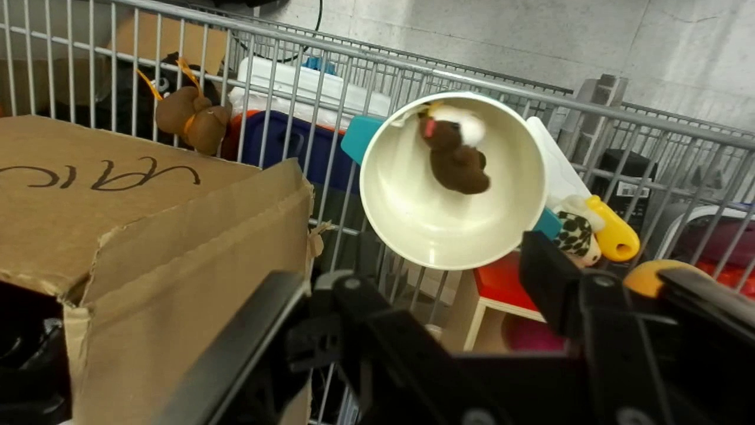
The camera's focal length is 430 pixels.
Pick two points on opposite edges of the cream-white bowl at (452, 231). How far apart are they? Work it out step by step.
Real span: about 12.4 cm
Opposite edges: (361, 197), (543, 164)
Span in the image = sqrt((543 - 361)^2 + (197 - 164)^2) = 185 px
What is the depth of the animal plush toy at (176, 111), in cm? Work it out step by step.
Real span: about 4.6 cm
Opposite edges: (158, 127), (200, 91)
Span in the image = sqrt((200 - 158)^2 + (127 - 91)^2) = 55 px
Distance = focal length * real span / span in the image = 430 * 4.6 / 55 = 36.0 cm
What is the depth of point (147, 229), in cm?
21.5
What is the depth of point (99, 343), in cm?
19.9
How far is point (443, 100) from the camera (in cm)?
28.7
